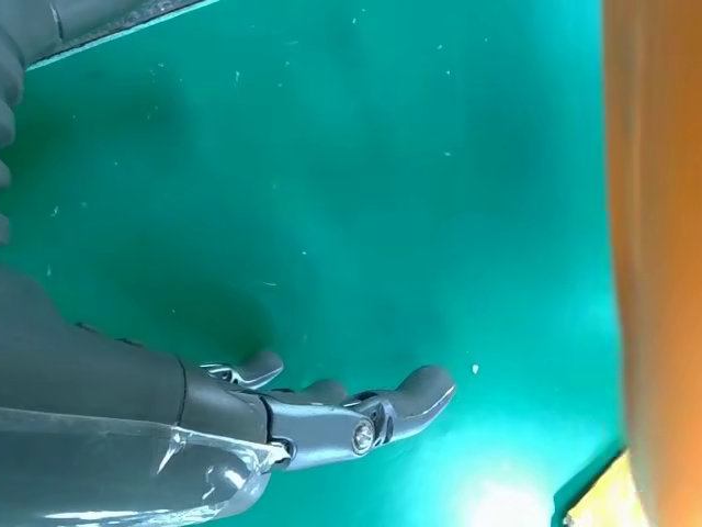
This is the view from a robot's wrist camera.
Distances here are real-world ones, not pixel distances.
* **the spot at pixel (430, 172) ↔ the spot at pixel (500, 309) distance:** 83 millimetres
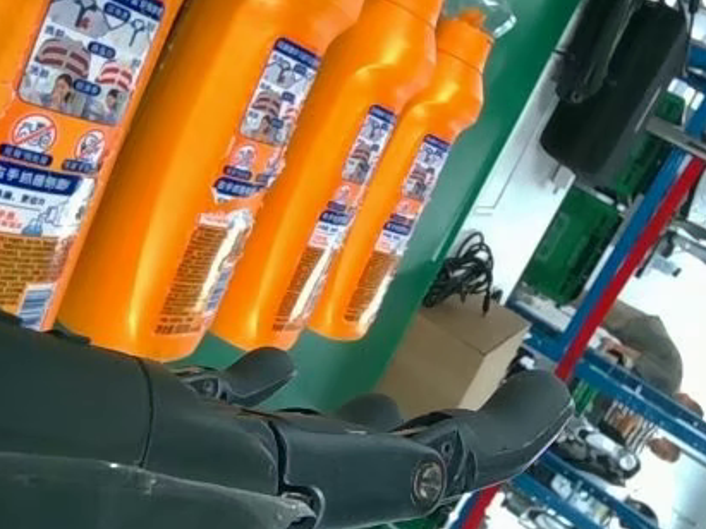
* **the spot at pixel (323, 102) ↔ the spot at pixel (88, 304) distance:** 179 millimetres
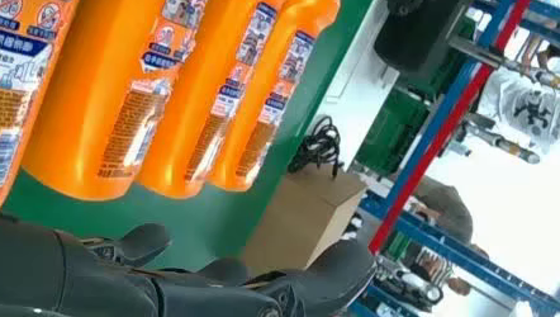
* **the spot at pixel (217, 71) ↔ the spot at pixel (266, 254) distance:** 568 millimetres
